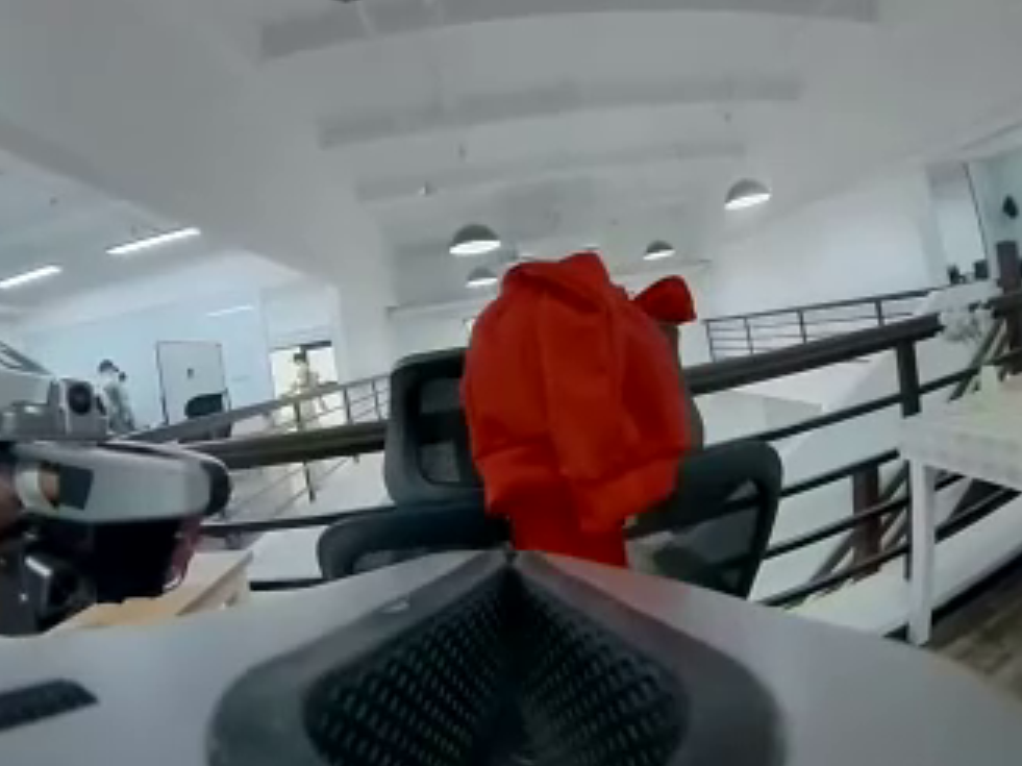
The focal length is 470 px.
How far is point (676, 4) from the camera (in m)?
3.33
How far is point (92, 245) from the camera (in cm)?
417.5
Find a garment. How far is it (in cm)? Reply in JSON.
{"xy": [573, 404], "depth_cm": 30.8}
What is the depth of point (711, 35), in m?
3.67
